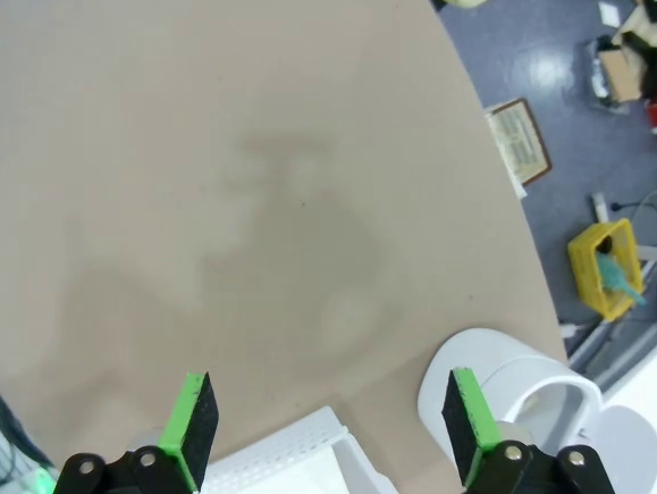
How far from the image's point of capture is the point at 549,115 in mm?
1415

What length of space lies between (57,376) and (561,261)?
1.653 metres

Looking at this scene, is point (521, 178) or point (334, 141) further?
point (521, 178)

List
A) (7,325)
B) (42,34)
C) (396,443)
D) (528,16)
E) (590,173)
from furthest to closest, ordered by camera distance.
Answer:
(590,173) > (528,16) > (396,443) > (7,325) > (42,34)

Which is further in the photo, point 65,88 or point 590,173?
point 590,173

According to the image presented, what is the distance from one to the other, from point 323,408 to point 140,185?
10.79 inches

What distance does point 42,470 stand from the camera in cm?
47.0

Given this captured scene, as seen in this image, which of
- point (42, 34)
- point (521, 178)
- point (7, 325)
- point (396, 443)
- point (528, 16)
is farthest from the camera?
point (528, 16)

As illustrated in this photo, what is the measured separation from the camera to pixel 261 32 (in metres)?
0.334

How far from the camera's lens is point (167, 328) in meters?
0.355

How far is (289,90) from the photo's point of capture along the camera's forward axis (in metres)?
0.347

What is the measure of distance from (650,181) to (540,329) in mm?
1805

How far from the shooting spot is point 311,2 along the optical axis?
13.30 inches

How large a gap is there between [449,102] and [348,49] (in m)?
0.111

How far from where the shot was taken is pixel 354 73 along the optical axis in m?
0.356

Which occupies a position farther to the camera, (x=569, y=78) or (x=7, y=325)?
(x=569, y=78)

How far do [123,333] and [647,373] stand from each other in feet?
2.469

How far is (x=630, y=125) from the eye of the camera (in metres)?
1.507

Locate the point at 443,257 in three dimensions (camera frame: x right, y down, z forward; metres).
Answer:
(0.113, 0.010, 0.397)

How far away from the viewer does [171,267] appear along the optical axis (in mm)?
349

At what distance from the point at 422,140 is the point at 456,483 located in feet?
1.352

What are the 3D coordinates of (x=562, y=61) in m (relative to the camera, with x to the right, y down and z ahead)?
(0.962, -0.782, 1.399)

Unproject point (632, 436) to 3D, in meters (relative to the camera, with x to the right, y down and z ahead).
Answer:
(0.249, 0.152, 0.244)
